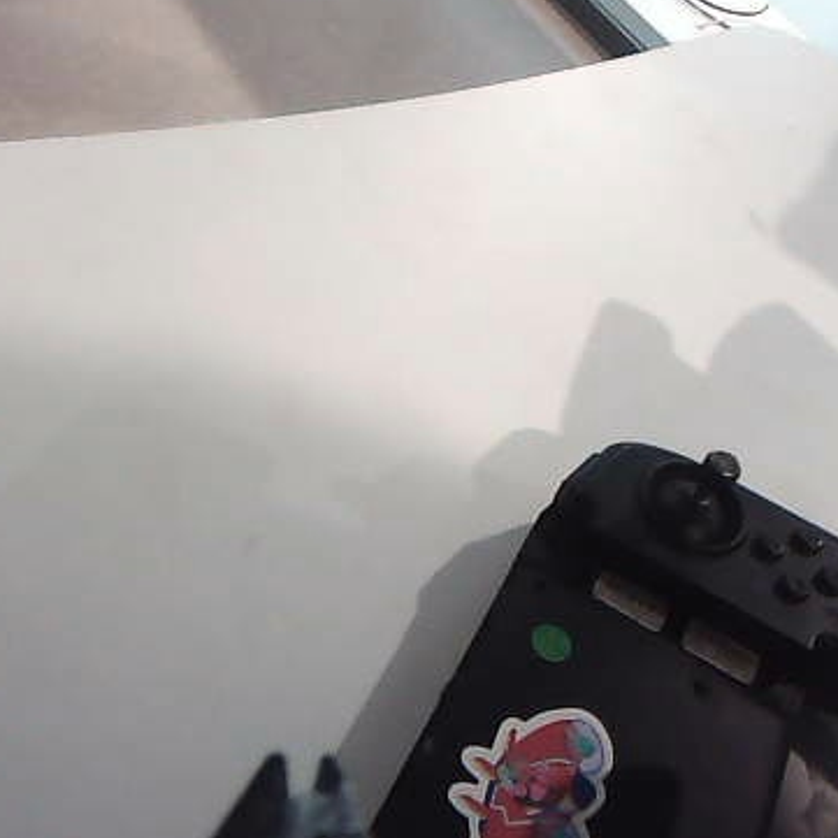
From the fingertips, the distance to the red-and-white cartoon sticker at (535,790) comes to 16.2cm.
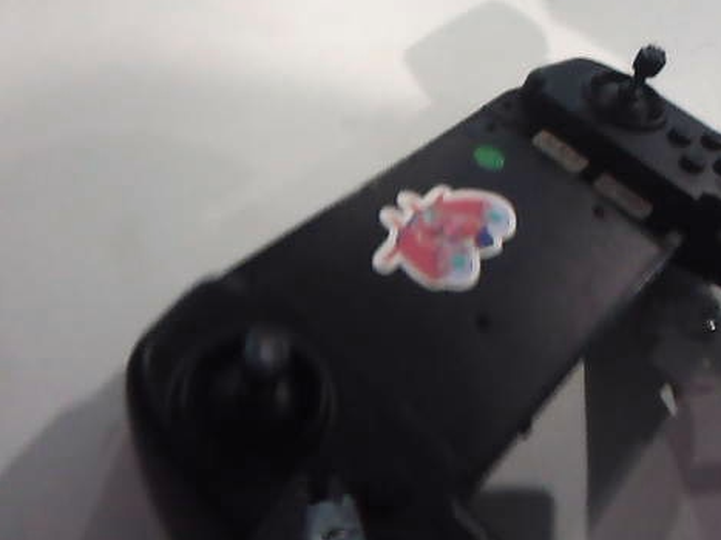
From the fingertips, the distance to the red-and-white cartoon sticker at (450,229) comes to 12.3cm.
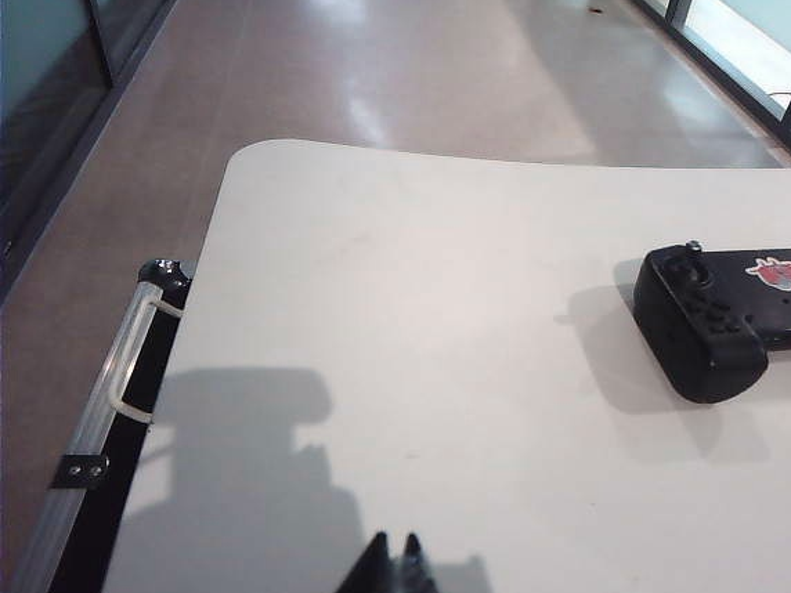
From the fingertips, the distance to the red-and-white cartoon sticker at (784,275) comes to 40.4cm.
